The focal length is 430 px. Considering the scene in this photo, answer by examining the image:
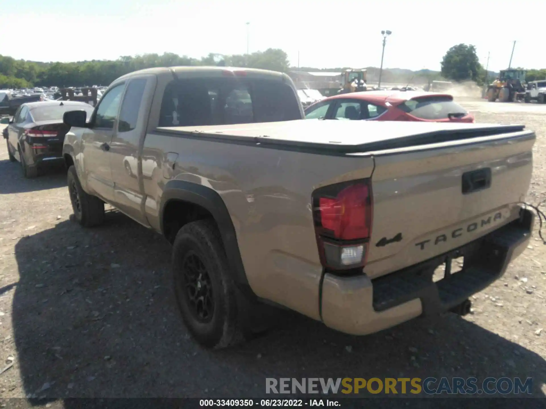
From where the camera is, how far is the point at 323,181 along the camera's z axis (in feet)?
6.66

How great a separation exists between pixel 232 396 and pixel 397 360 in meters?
1.14

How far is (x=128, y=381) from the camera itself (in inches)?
110

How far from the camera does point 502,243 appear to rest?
9.25ft

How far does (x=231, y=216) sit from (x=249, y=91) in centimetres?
212

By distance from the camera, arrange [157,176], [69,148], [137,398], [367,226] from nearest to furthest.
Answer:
[367,226] → [137,398] → [157,176] → [69,148]

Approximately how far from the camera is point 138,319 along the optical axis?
355 centimetres

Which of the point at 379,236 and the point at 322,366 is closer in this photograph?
the point at 379,236

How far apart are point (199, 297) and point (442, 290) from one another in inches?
64.3

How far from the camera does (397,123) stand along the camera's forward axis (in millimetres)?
3545

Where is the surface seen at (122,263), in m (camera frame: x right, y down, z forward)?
(-1.61, 0.63, 4.66)

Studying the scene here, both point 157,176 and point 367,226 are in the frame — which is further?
point 157,176

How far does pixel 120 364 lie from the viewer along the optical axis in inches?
117

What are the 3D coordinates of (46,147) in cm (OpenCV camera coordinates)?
(-452, -115, 870)

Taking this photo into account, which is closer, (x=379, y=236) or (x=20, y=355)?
(x=379, y=236)

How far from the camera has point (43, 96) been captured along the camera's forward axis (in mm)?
27016

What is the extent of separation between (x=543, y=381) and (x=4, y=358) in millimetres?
3598

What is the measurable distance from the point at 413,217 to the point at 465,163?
49 cm

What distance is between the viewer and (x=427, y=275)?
2484mm

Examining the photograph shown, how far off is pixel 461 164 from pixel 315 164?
88 cm

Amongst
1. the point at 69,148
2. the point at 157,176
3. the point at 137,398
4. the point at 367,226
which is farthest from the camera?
the point at 69,148

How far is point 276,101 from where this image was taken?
453cm

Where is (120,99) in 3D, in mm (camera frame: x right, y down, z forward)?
(-1532, -1052, 4367)
